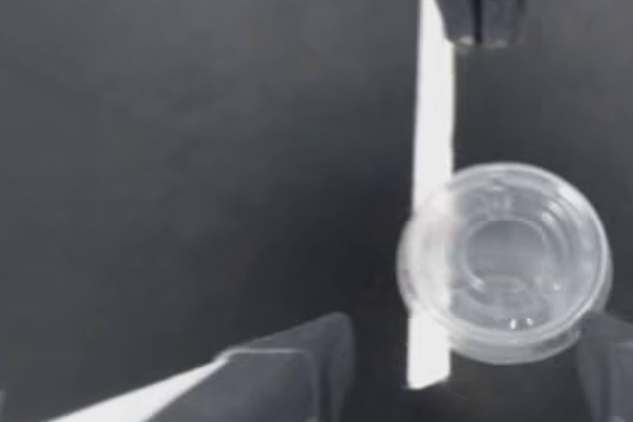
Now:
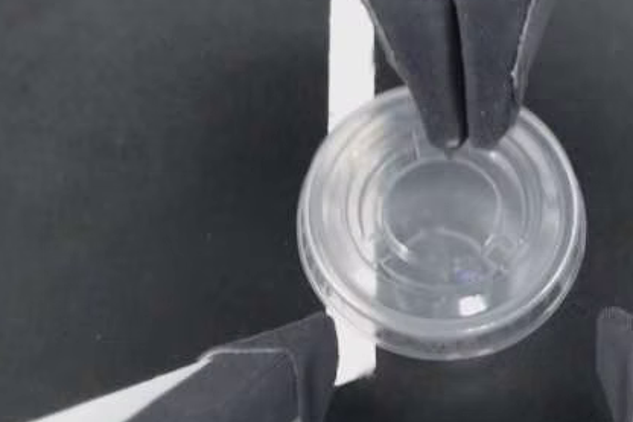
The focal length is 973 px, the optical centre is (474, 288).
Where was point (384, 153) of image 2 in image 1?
[464, 213]
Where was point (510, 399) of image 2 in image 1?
[553, 405]
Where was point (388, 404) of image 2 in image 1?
[460, 406]
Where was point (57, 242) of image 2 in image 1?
[207, 279]
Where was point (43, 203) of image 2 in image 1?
[197, 249]
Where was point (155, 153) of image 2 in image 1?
[282, 213]
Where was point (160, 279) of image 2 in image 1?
[286, 308]
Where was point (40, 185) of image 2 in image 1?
[194, 236]
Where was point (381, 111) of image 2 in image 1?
[459, 185]
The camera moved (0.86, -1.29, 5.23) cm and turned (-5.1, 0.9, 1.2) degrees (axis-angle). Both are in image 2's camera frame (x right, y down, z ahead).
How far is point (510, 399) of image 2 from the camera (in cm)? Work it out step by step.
Match in image 1: (553, 405)
Lens distortion: small
Without the rotation = (553, 405) rotated by (5.1, -0.9, -1.2) degrees = (539, 316)
Disparity in y = 316 - 399 = -83 px
Pixels from centre = 316 - 288 = 28 px
Depth = (focal length * move down - pixels from centre * move ahead) / disparity = (973 * (-1.29) - 28 * 5.23) / (-83) = (-1255.17 - 146.44) / (-83) = -1401.61 / (-83) = 16.9 cm
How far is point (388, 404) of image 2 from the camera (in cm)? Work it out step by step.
Match in image 1: (460, 406)
Lens distortion: small
Without the rotation = (460, 406) rotated by (5.1, -0.9, -1.2) degrees = (446, 319)
Disparity in y = 319 - 404 = -85 px
Pixels from centre = 319 - 288 = 31 px
Depth = (focal length * move down - pixels from centre * move ahead) / disparity = (973 * (-1.29) - 31 * 5.23) / (-85) = (-1255.17 - 162.13) / (-85) = -1417.3 / (-85) = 16.7 cm
